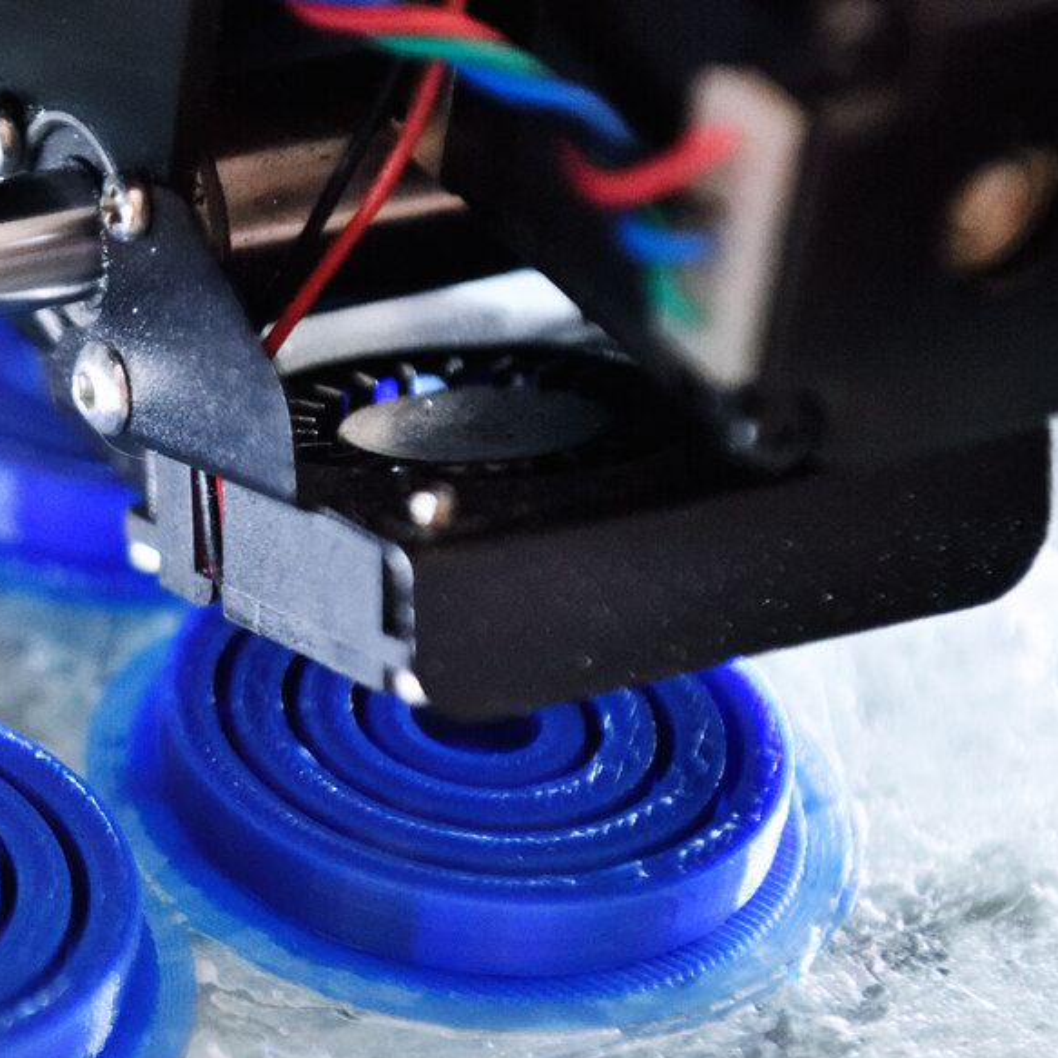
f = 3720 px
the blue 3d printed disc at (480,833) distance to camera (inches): 8.9
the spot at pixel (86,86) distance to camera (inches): 8.5
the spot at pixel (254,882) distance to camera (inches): 9.0
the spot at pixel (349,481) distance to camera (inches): 8.1
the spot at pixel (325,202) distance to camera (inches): 8.2
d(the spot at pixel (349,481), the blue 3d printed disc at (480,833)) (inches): 1.3
